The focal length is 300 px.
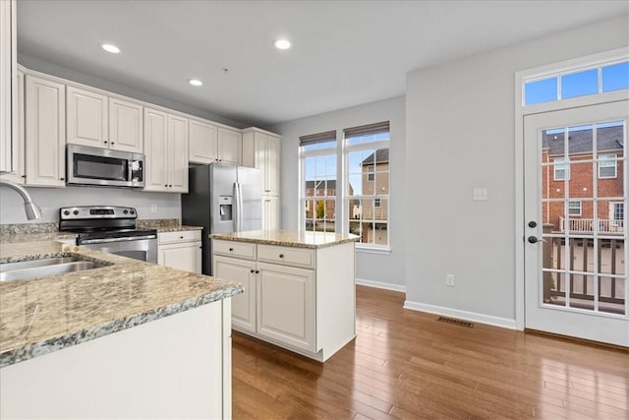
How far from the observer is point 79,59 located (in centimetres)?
296

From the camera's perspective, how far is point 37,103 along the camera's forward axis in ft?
8.93

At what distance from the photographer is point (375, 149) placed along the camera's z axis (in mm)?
4359

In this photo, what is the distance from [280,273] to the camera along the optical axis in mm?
2279

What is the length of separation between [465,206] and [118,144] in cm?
372

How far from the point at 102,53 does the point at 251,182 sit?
7.05 feet

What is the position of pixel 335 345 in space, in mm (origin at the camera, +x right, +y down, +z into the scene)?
(163, 1048, 2330)

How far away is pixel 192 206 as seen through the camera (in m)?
3.98

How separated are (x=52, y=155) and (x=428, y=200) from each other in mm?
3734

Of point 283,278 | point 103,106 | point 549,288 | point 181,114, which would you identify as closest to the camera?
point 283,278

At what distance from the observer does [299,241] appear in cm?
222

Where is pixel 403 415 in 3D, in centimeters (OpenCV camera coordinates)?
(48, 111, 162)

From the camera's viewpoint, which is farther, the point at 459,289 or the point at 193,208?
the point at 193,208

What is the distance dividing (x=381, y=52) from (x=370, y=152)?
167cm

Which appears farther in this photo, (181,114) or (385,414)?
(181,114)

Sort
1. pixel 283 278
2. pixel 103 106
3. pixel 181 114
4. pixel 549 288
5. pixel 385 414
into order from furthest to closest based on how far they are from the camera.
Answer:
pixel 181 114 > pixel 103 106 > pixel 549 288 > pixel 283 278 > pixel 385 414

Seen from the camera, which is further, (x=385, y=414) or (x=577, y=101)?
(x=577, y=101)

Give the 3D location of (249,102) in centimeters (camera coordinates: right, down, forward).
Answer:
(-92, -151, 426)

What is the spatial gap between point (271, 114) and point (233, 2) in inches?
103

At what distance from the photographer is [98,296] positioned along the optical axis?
0.78 m

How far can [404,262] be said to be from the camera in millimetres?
4055

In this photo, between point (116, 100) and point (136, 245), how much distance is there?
158cm

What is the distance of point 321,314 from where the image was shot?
216 cm
